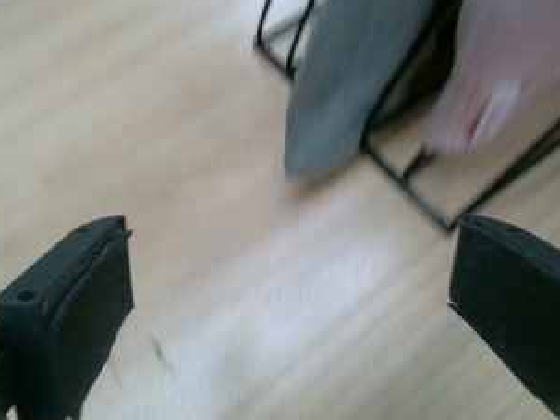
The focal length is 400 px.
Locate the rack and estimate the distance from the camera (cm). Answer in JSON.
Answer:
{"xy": [411, 189], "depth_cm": 20.3}

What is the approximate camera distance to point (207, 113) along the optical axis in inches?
8.96

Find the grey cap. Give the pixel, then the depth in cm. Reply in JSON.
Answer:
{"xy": [355, 74], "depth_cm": 17.0}

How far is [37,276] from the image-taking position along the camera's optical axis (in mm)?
64

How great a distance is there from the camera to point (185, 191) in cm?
20.6

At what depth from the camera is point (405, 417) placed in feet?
0.530

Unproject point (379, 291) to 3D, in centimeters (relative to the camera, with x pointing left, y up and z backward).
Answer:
(-4.4, -3.6, -18.3)

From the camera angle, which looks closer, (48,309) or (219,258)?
(48,309)

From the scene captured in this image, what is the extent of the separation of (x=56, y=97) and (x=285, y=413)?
220 mm

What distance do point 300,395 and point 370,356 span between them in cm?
3.4

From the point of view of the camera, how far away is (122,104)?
0.762 ft

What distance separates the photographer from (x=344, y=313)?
0.586 feet

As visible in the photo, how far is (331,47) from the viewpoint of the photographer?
0.510 ft

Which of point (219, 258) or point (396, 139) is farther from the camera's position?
point (396, 139)

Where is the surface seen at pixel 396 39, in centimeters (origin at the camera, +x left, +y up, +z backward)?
(-4.5, 6.7, -16.1)

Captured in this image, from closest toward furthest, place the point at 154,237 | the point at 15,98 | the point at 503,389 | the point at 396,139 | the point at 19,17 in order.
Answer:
1. the point at 503,389
2. the point at 154,237
3. the point at 396,139
4. the point at 15,98
5. the point at 19,17

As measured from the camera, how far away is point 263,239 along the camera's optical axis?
19.4cm

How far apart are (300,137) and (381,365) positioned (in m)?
0.105

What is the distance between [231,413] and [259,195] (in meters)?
0.101
